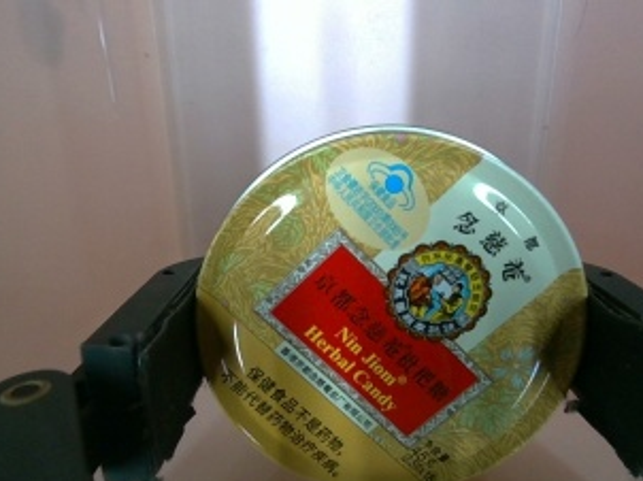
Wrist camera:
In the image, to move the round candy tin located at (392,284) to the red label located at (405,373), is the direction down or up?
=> down
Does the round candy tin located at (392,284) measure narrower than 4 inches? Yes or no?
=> yes
